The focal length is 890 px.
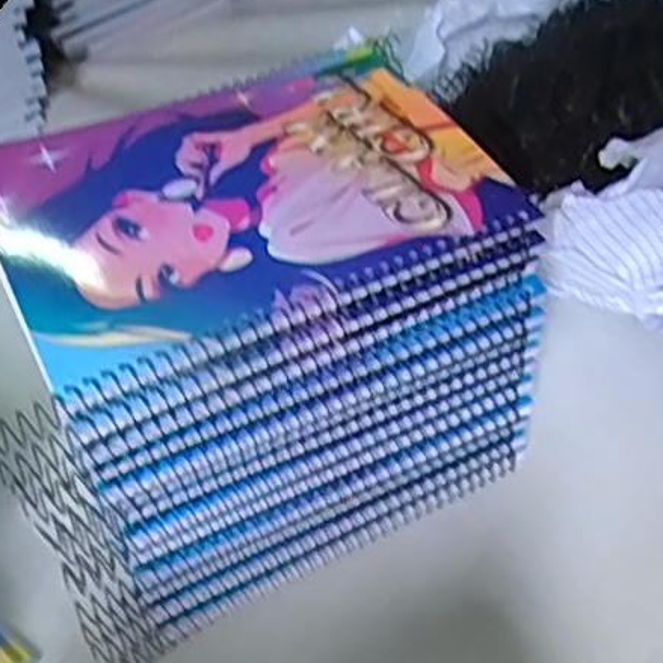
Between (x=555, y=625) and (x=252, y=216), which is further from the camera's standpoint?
(x=555, y=625)

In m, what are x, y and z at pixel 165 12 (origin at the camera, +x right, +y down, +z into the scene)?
(-0.139, -0.266, 0.757)

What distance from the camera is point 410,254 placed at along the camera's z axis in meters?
0.336

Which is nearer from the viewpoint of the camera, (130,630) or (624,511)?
(130,630)

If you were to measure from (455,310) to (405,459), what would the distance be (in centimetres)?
8.1

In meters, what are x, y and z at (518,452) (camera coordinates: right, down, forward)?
(0.094, 0.060, 0.442)

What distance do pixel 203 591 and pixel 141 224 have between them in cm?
15.6

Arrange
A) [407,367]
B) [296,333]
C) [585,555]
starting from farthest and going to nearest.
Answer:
1. [585,555]
2. [407,367]
3. [296,333]

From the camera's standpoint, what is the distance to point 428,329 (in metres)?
0.355

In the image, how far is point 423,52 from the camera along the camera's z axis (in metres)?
0.596

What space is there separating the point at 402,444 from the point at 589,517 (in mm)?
107

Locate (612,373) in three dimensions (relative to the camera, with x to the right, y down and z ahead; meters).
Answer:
(0.151, 0.023, 0.477)

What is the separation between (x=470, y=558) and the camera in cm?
41.2

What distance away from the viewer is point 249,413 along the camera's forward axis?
33.5cm

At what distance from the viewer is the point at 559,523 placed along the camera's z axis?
0.426 meters

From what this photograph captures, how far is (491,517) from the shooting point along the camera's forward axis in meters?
0.428

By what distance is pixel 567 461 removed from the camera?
0.450 m

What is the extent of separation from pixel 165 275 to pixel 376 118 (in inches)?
4.98

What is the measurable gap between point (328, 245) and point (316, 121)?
0.080 metres

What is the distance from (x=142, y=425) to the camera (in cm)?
31.2

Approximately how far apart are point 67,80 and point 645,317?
0.464m

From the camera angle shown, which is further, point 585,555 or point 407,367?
point 585,555

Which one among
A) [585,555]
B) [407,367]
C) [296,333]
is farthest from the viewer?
[585,555]
